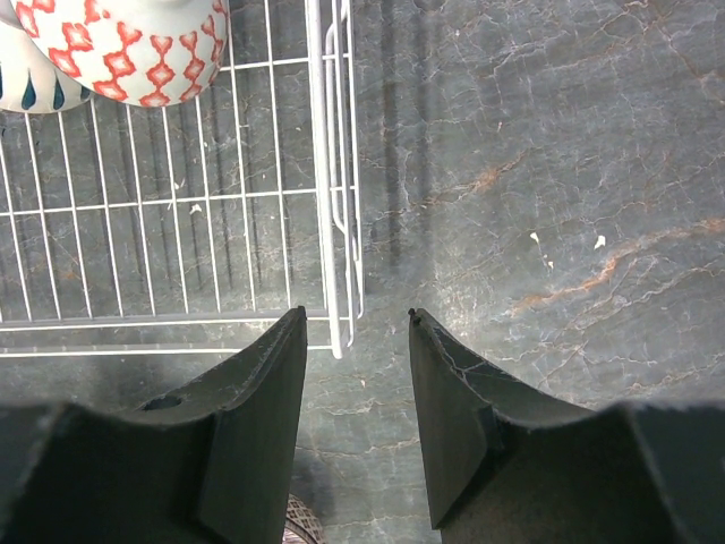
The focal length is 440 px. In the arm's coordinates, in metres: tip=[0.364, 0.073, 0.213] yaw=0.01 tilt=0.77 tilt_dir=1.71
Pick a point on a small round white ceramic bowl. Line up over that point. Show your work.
Small round white ceramic bowl: pixel (34, 87)
Spot straight below the gripper: (390, 263)
Offset right in the picture ~ -0.200 m
Offset up in the picture ~ 0.111 m
Picture right, in the arm's axes = (cos(yaw), sin(yaw)) = (cos(0.01), sin(0.01)) = (1.000, 0.010)
Picture up, in the arm's axes = (-sin(yaw), cos(yaw)) = (-0.010, 1.000)
Move = offset right * picture right + offset up * picture up = -0.200 * (1.000, 0.010) + 0.111 * (-0.010, 1.000) = (-0.201, 0.109) m
Target = tip + move = (0.364, 0.073) + (-0.201, 0.109) = (0.163, 0.182) m
Length of the move = sqrt((-0.201)**2 + 0.109**2) = 0.229 m
Lined up already (within 0.02 m)? 0.229 >= 0.02, so no
